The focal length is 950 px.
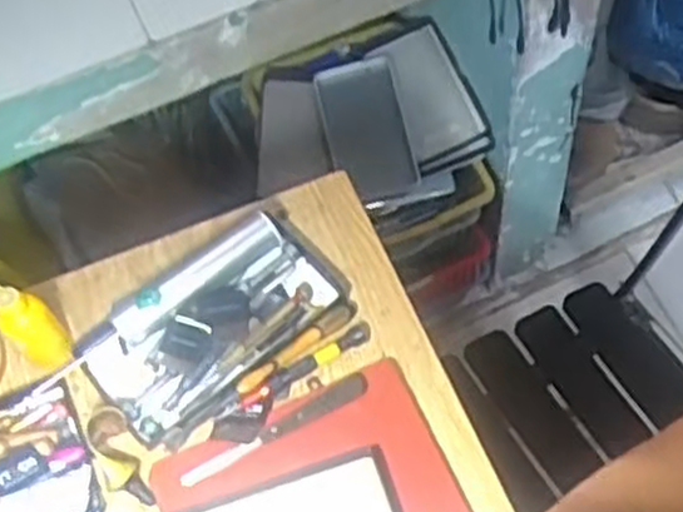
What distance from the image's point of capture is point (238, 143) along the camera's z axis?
123.9 cm

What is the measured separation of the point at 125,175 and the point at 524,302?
619mm

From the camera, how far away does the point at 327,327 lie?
72.4 cm

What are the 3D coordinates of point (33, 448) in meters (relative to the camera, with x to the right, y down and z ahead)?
(-0.211, 0.133, 0.668)

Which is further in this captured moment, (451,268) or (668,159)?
(668,159)

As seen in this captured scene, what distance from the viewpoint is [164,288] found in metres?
0.722

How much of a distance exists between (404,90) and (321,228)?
17.03 inches

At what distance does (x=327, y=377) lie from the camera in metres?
0.718

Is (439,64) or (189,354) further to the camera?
(439,64)

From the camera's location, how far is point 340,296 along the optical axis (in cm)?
73.4

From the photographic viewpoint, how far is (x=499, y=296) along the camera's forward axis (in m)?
1.422

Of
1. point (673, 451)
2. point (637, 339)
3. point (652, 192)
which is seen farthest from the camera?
point (652, 192)

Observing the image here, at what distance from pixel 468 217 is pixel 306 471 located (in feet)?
1.855

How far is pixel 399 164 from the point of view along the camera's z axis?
115.1cm

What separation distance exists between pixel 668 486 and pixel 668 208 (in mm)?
1148

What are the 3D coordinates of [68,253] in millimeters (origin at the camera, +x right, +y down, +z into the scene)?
(-346, -3, 1240)

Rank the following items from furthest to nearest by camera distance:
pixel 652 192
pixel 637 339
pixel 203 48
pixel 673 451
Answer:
pixel 652 192, pixel 637 339, pixel 203 48, pixel 673 451

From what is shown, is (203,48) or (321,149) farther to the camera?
(321,149)

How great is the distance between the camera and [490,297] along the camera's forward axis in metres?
1.412

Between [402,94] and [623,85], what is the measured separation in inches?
16.04

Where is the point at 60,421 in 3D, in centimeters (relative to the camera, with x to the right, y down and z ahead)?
(-20.4, 12.1, 70.6)

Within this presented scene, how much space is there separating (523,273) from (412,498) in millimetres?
789

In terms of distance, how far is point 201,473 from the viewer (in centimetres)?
67.8
